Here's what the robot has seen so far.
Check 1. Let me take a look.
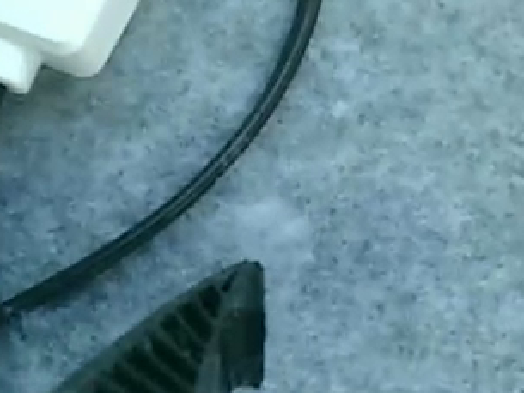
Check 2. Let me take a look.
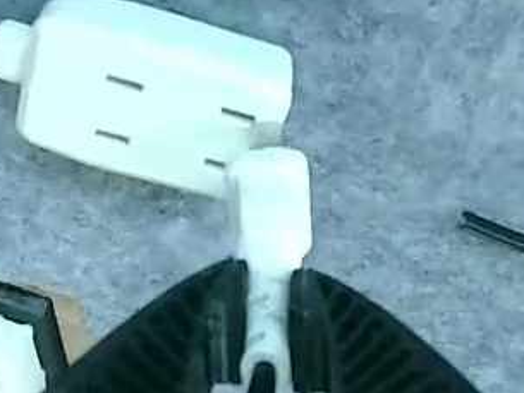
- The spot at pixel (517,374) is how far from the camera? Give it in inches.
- Close to 8.3 inches.
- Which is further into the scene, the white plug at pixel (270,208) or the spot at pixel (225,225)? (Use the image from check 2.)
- The more distant is the spot at pixel (225,225).
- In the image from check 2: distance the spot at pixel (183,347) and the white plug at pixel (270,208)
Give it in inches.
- That's roughly 1.5 inches.
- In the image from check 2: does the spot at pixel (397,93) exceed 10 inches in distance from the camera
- No
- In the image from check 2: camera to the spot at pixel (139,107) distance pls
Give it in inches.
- 6.0 inches.
